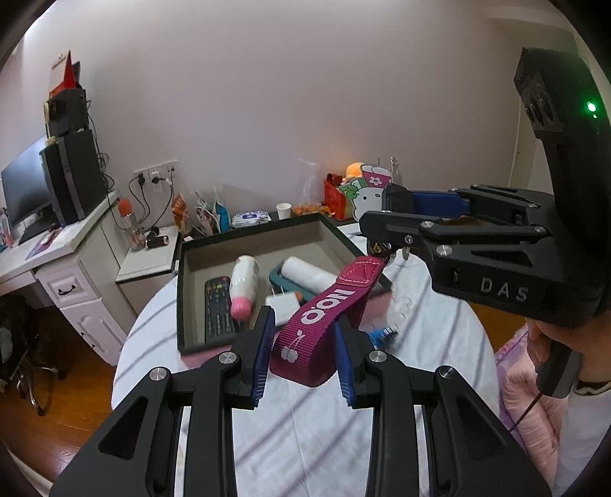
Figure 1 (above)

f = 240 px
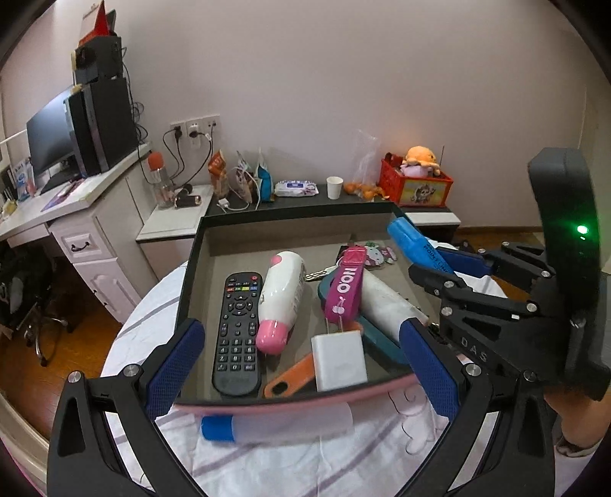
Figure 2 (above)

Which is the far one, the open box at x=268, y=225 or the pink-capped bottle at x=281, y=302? the open box
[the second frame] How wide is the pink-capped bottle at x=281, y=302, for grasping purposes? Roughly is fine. 4 cm
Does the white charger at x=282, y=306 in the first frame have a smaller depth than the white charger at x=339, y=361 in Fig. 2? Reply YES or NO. NO
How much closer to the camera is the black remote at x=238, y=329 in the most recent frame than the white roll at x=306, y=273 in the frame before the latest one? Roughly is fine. 13 cm
